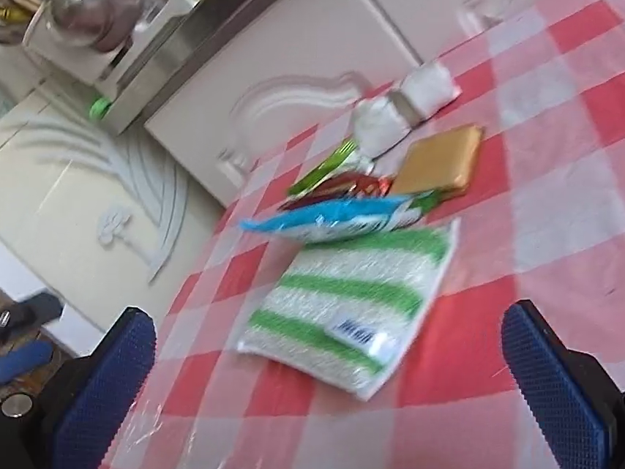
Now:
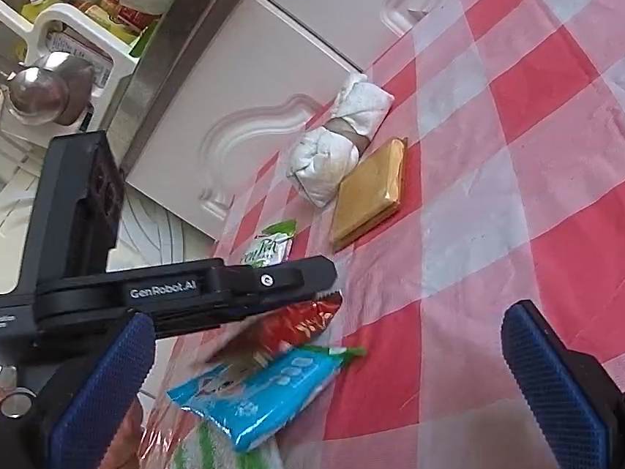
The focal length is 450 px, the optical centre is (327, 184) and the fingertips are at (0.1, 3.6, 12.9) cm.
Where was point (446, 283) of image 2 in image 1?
[544, 260]
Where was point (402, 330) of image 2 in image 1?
[493, 301]
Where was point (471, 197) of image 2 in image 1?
[567, 187]
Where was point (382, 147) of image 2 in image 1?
[451, 132]
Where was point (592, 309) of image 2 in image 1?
out of view
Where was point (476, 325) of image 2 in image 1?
[580, 299]
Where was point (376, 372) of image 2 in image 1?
[463, 340]
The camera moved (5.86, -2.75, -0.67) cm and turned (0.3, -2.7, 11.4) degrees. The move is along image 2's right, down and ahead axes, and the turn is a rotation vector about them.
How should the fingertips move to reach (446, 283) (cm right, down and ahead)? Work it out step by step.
Same point in image 1: (544, 260)
Lens distortion: too large to triangulate
Depth by eye ≈ 18.1 cm
Right of the camera ≈ 5.0 cm
Down from the camera ≈ 4.1 cm
Offset = (right, down, depth) - fingertips = (5.0, 4.1, 18.1) - (0.1, 3.6, 12.9) = (4.9, 0.5, 5.2) cm
Between the fingers? no
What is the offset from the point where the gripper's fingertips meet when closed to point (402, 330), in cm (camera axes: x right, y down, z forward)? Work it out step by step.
Same point in image 1: (493, 301)
Lens distortion: too large to triangulate
Depth by eye ≈ 18.8 cm
Right of the camera ≈ 3.3 cm
Down from the camera ≈ 6.4 cm
Offset = (right, down, depth) - fingertips = (3.3, 6.4, 18.8) - (0.1, 3.6, 12.9) = (3.2, 2.8, 5.9) cm
Between the fingers? no
